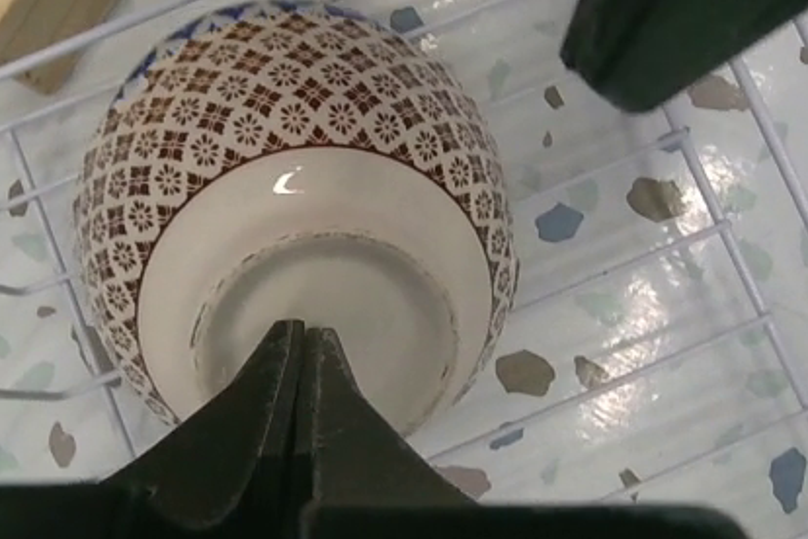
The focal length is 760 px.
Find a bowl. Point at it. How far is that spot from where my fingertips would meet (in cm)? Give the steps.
Where the fingertips would meet: at (305, 343), depth ≈ 14.8 cm
Bowl: at (289, 163), depth ≈ 14.4 cm
Ahead = object depth - fingertip depth = 14.4 - 14.8 = -0.4 cm
Right of the fingertips ≈ -0.3 cm
Down from the fingertips ≈ -3.5 cm
Total distance = √(ahead² + right² + down²) = √((-0.4)² + (-0.3)² + (-3.5)²) = 3.5 cm
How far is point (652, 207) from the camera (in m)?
0.248
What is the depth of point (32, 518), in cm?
3.3
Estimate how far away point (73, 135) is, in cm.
25.7
